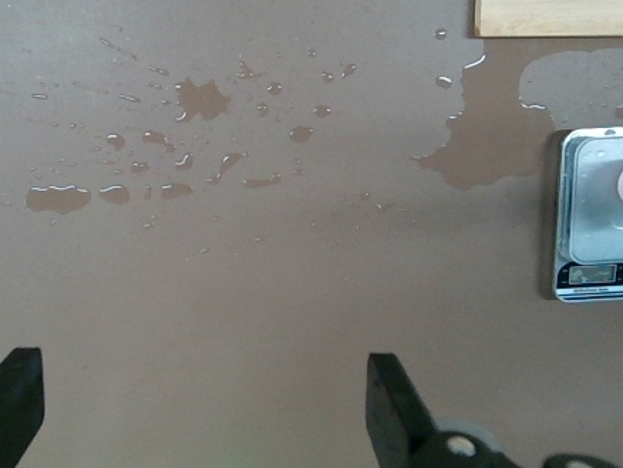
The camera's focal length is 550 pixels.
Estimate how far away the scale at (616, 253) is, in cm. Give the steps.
Real size ≈ 20.0 cm
Edges: (621, 128), (621, 298)
Size in the image = 298 − 128 = 170 px
Distance from the camera = focal length × real size / size in the image = 550 × 20.0 / 170 = 64.7 cm
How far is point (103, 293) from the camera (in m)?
0.645
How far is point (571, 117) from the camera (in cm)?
61.8
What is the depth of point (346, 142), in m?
0.618
